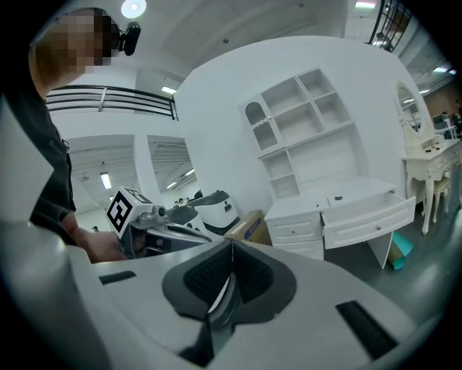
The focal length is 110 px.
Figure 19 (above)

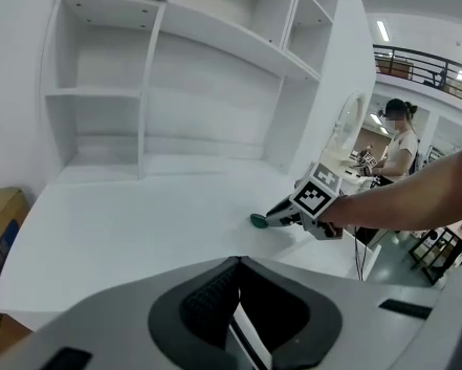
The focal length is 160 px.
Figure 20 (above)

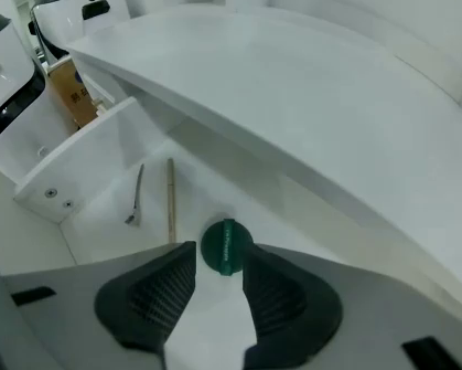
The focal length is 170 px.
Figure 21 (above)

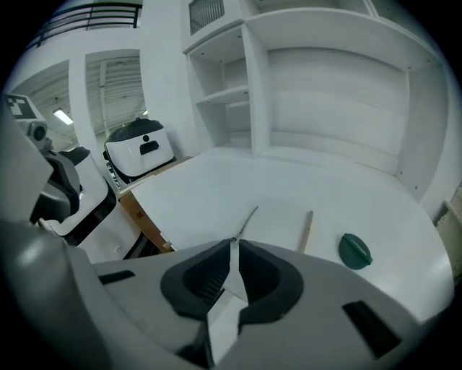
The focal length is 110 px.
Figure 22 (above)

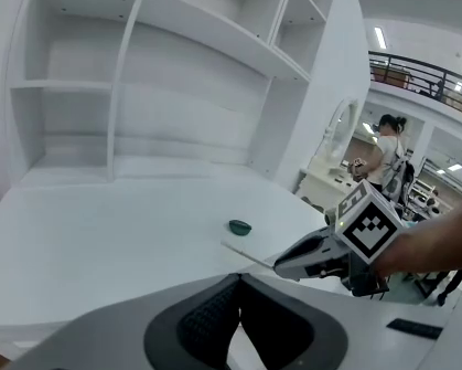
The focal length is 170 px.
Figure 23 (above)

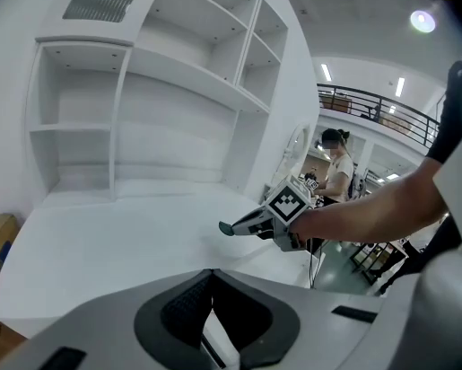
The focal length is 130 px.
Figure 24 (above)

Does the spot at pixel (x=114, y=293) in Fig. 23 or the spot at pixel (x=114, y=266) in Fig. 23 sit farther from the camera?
The spot at pixel (x=114, y=266) in Fig. 23

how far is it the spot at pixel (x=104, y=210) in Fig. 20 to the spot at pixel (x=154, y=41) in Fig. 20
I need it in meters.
Roughly 0.43 m

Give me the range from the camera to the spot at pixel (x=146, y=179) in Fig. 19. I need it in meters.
Roughly 1.37 m

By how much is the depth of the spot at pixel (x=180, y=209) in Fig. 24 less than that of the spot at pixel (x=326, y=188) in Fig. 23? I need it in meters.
0.84 m

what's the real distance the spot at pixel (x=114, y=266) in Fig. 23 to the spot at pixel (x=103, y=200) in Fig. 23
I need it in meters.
Roughly 0.20 m

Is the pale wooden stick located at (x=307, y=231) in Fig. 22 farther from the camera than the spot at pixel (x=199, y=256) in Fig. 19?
Yes

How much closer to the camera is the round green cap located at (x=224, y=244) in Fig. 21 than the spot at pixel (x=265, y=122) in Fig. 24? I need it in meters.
0.60 m

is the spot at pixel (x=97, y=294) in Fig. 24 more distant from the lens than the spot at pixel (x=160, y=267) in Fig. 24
No

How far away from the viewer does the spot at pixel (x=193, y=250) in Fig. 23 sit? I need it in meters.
Roughly 0.30 m

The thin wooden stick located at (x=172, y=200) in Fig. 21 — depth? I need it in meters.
Roughly 0.20 m

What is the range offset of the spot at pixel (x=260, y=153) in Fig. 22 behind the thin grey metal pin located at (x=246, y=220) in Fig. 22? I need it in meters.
Roughly 0.24 m

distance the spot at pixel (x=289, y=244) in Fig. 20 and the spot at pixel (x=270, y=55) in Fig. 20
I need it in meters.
Roughly 0.67 m

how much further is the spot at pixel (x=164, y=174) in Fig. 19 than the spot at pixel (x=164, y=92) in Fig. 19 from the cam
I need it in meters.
Roughly 2.43 m

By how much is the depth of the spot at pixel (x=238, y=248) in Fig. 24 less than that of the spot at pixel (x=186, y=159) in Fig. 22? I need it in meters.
0.49 m

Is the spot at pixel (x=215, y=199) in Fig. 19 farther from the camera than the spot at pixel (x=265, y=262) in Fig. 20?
Yes

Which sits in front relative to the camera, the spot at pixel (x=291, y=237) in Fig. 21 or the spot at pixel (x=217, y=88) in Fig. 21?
The spot at pixel (x=217, y=88) in Fig. 21

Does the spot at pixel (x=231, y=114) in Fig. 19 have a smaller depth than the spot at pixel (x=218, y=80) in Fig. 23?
No

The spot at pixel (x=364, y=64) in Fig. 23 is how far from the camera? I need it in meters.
Roughly 1.30 m

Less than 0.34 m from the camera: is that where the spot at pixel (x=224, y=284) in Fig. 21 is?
Yes

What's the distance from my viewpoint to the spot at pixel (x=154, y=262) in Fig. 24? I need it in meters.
Roughly 0.23 m

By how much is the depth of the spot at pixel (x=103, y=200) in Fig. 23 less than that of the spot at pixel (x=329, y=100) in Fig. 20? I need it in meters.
0.75 m

